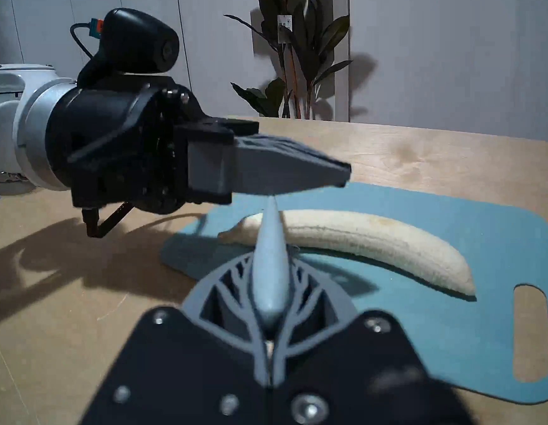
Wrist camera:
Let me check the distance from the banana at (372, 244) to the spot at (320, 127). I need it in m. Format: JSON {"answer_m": 0.373}
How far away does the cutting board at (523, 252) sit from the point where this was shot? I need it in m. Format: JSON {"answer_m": 0.204}
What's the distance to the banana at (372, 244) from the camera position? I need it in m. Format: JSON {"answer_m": 0.204}
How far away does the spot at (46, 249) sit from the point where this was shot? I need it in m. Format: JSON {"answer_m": 0.265}
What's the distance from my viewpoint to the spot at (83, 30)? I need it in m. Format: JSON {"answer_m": 1.857}
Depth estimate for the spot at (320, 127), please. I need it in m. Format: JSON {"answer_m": 0.535}
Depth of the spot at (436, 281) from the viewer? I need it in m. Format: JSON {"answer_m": 0.183}
